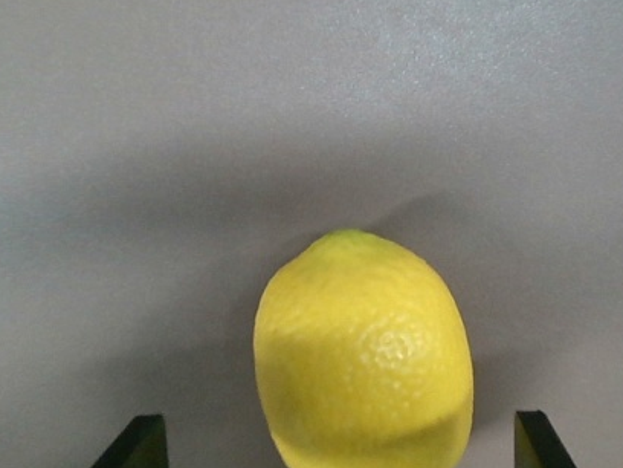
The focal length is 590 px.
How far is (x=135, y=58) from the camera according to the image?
200mm

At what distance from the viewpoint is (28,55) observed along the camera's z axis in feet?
0.664

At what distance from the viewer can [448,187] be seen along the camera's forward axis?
20.0 cm

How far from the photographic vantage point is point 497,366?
8.34 inches

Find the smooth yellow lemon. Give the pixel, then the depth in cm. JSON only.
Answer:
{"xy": [365, 369], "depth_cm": 16.0}

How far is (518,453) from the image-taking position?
0.145 meters

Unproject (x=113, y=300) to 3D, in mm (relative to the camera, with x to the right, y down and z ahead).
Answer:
(-69, 23, 218)

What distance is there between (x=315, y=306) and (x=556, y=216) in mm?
93

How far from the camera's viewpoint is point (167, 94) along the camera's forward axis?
0.661 ft

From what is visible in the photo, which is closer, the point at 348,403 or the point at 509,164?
the point at 348,403

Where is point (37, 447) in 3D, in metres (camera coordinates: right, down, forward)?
(-0.099, 0.078, 0.231)

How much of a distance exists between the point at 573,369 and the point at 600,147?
8.2cm

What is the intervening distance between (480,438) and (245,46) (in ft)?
0.537

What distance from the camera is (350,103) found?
19.7cm

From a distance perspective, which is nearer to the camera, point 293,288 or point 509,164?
point 293,288

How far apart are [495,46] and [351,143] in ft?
0.190

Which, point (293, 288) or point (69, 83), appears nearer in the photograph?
point (293, 288)

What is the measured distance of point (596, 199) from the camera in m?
0.197
